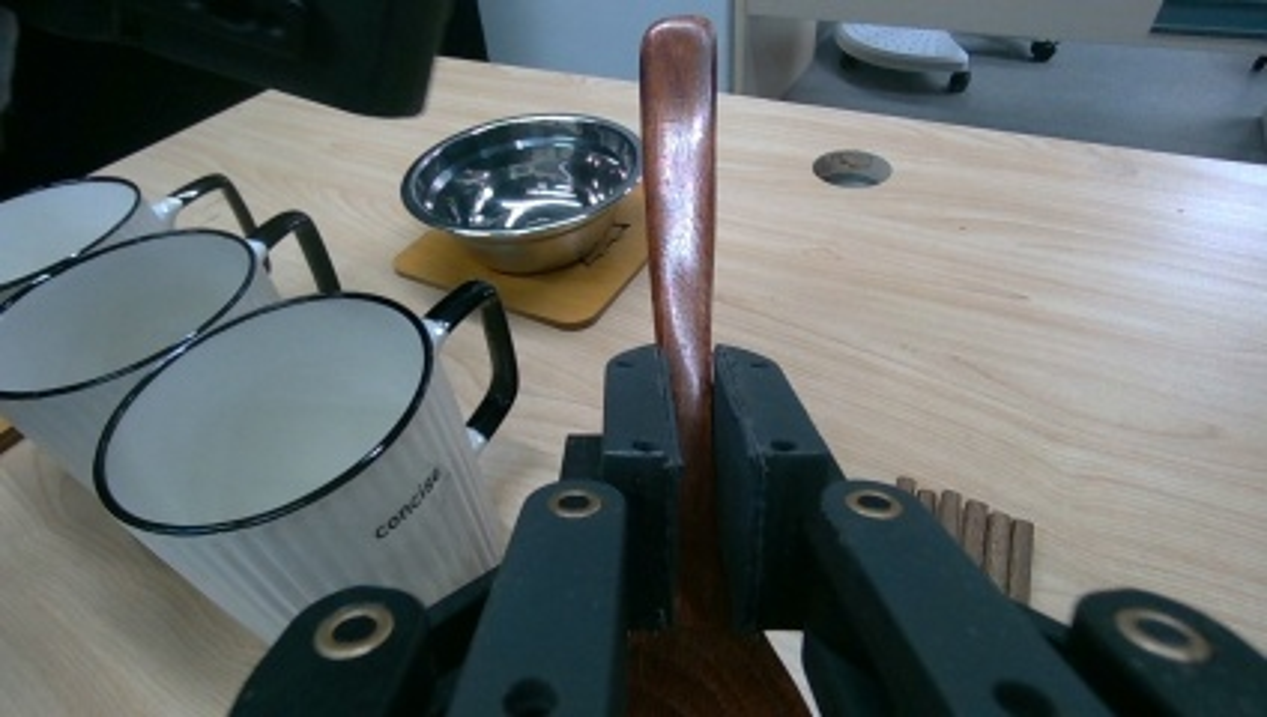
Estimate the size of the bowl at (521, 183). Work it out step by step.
True span ≈ 12.2 cm
Edge pixels: (401, 194), (629, 194)
Apparent span = 629 - 401 = 228 px
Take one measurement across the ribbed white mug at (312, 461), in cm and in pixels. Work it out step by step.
True span ≈ 12.9 cm
Edge pixels: (107, 508), (501, 419)
Apparent span = √((501 - 107)² + (508 - 419)²) = 404 px
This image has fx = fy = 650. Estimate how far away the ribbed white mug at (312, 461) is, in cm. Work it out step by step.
Distance = focal length · true span / apparent span = 650 · 12.9 / 404 = 20.8 cm
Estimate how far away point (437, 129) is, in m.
0.52
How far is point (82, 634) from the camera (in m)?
0.24
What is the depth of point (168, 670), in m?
0.22
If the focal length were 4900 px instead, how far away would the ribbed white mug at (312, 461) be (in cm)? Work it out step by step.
Distance = focal length · true span / apparent span = 4900 · 12.9 / 404 = 156.5 cm
